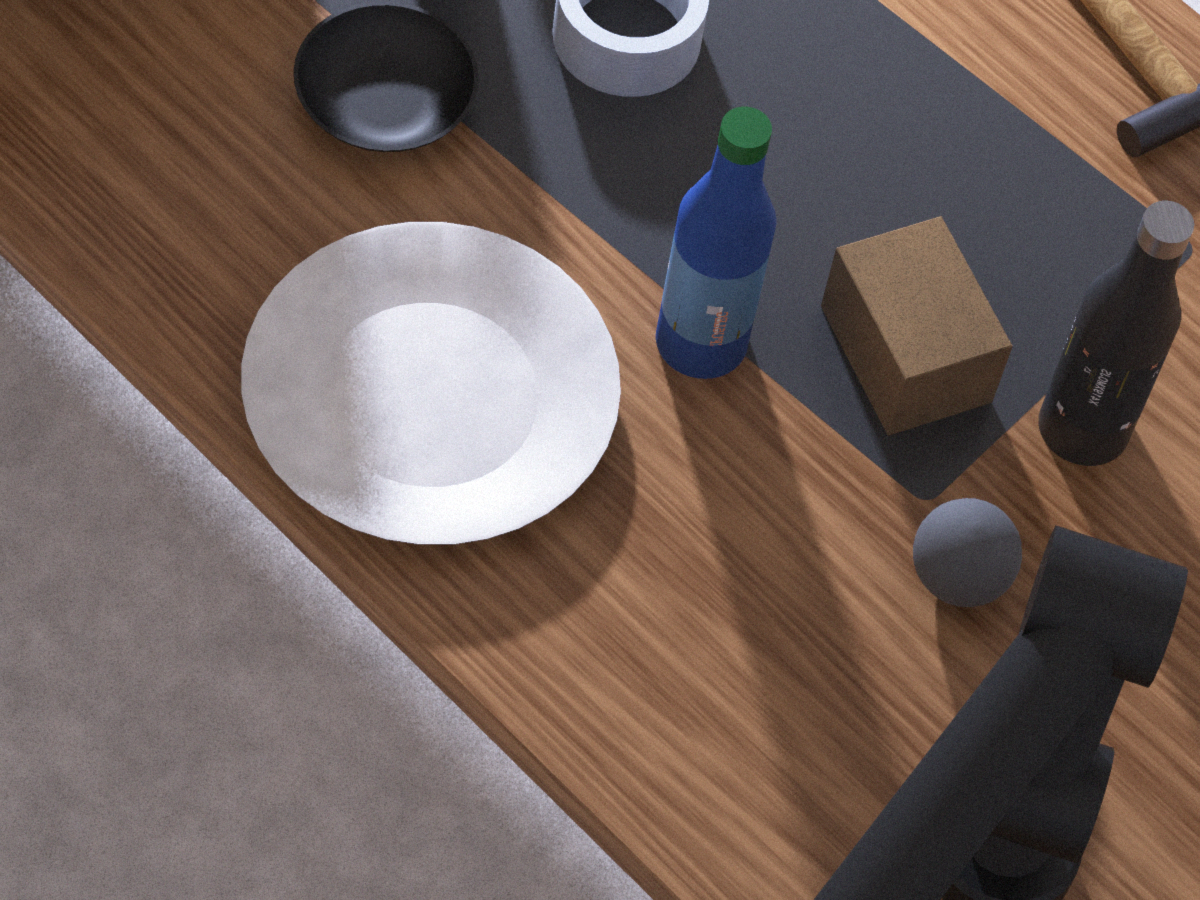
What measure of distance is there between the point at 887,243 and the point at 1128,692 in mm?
321

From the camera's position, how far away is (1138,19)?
225.5cm

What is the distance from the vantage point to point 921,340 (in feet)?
6.734

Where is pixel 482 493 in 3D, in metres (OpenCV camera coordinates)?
(-0.073, 0.027, 2.040)

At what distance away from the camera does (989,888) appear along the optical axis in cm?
190.5

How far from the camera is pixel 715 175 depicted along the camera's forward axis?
195.3cm

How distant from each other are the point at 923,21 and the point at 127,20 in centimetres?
54.4

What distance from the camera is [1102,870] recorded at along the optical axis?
1955 millimetres

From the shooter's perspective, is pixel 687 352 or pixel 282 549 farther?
pixel 282 549

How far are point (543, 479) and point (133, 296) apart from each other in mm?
293

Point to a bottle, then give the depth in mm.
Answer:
(719, 254), 1986 mm

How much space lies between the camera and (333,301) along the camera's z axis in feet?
6.885

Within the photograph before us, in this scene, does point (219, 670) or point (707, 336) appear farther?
point (219, 670)

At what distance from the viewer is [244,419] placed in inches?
81.16

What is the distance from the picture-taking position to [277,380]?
2.061 m

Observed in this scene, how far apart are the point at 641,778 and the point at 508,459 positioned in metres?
0.229

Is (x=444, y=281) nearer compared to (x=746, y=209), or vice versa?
(x=746, y=209)

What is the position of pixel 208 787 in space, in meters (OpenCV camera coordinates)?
(-0.347, 0.299, 2.915)
